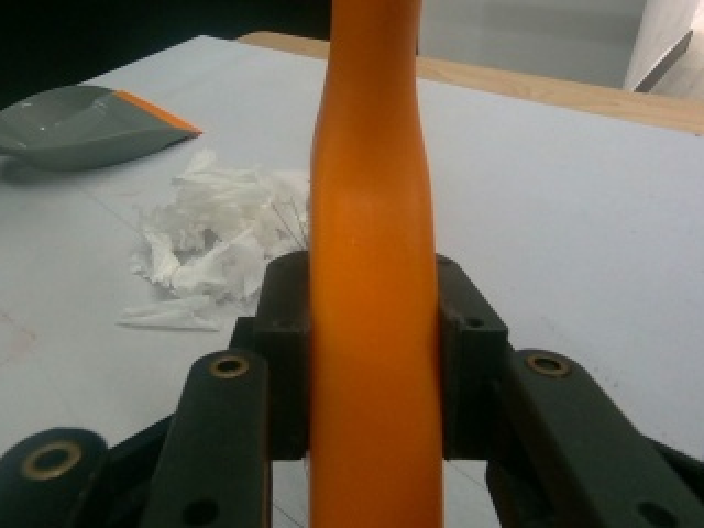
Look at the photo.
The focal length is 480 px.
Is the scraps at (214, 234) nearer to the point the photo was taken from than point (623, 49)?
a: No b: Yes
b
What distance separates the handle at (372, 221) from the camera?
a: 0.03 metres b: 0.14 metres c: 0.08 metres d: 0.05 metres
c
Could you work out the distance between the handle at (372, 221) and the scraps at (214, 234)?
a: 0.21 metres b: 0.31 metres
a
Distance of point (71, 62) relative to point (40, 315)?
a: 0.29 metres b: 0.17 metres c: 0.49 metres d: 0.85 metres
c
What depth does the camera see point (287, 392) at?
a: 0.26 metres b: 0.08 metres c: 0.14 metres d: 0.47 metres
b
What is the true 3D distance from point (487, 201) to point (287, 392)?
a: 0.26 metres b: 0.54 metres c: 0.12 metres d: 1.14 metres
a
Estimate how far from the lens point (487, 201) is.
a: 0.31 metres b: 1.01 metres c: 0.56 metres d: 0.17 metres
a
